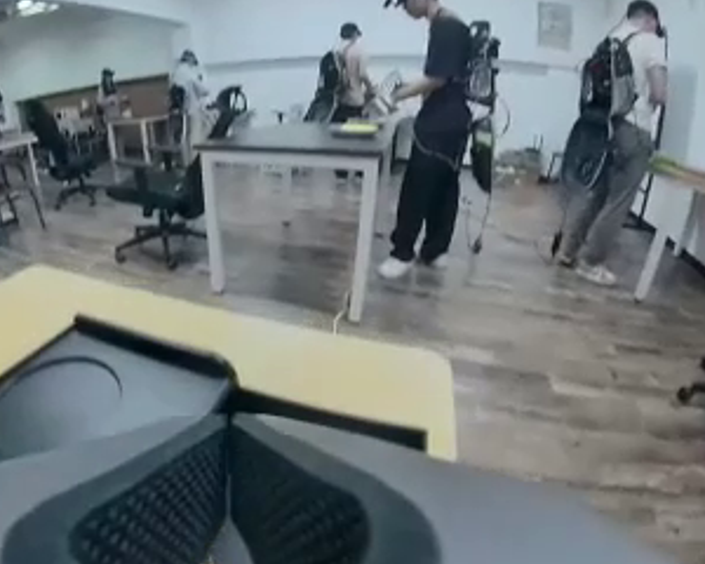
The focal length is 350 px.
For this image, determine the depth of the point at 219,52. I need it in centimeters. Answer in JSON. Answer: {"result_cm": 417.8}
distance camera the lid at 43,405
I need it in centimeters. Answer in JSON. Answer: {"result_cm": 14.9}
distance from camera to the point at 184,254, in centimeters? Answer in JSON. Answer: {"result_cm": 206.0}
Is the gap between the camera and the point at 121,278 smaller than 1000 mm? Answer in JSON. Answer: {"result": false}
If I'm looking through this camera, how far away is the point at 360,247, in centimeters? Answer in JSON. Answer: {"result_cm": 144.1}
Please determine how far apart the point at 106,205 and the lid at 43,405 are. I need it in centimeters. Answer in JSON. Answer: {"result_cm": 345.6}
